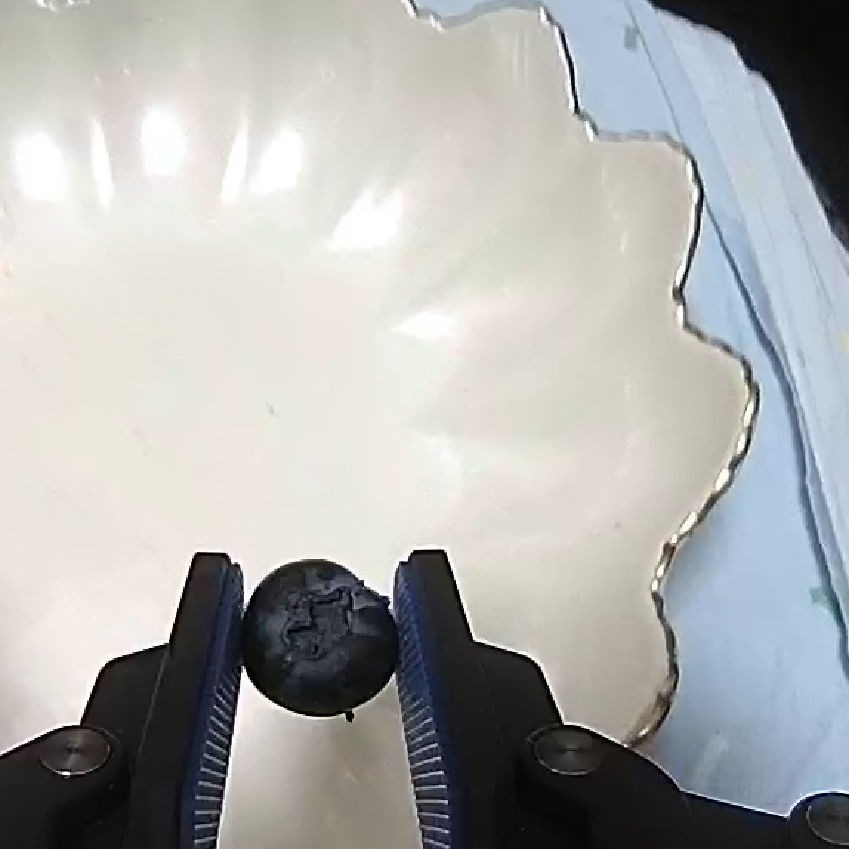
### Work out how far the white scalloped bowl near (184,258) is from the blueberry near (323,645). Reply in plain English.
Straight-line distance, the white scalloped bowl near (184,258) to the blueberry near (323,645): 17.8 cm.

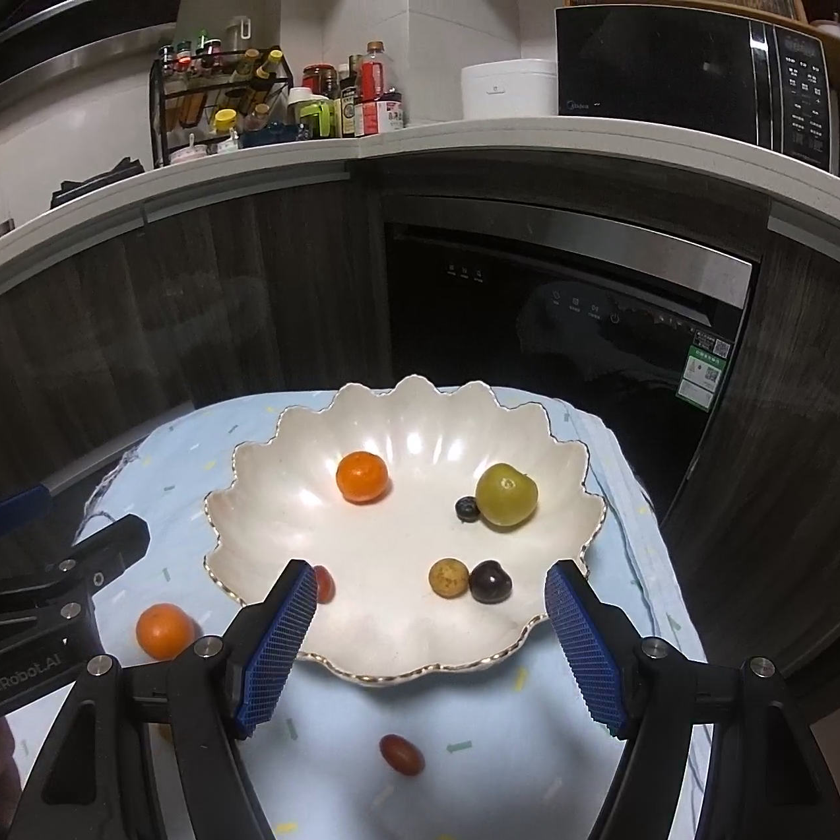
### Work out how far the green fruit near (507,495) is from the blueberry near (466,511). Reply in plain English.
Straight-line distance, the green fruit near (507,495) to the blueberry near (466,511): 4.1 cm.

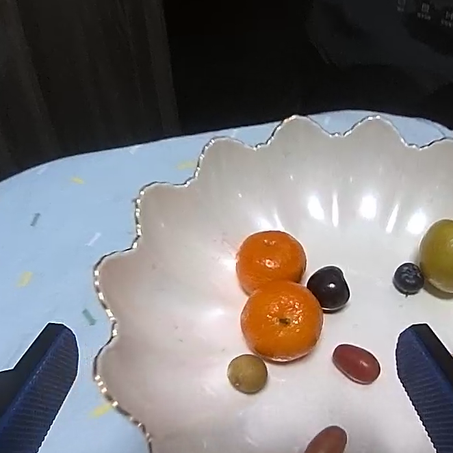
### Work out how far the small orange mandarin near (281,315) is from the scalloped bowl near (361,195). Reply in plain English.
Straight-line distance, the small orange mandarin near (281,315) to the scalloped bowl near (361,195): 12.7 cm.

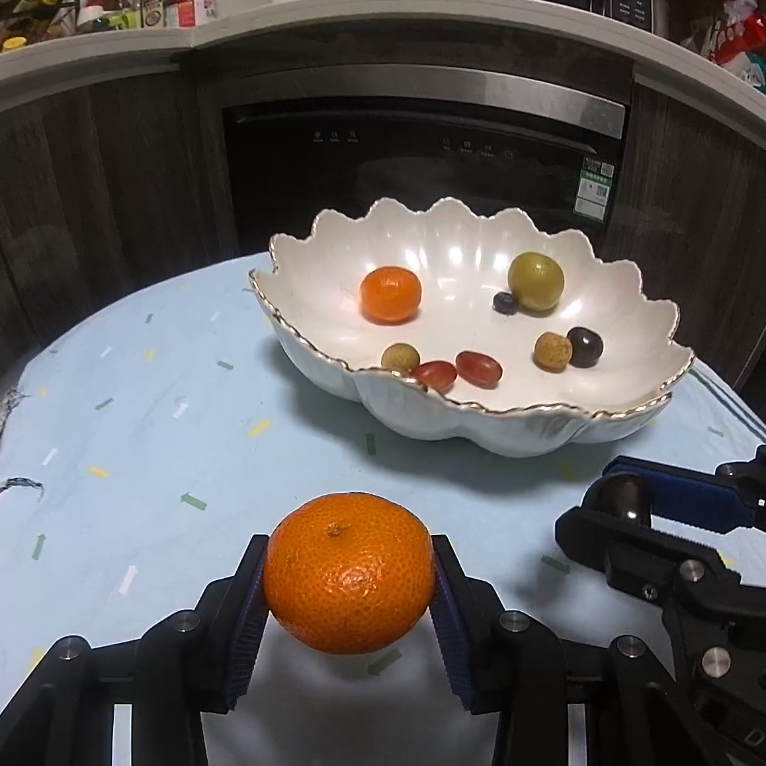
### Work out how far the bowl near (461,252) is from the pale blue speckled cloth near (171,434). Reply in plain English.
Straight-line distance, the bowl near (461,252) to the pale blue speckled cloth near (171,434): 28.3 cm.

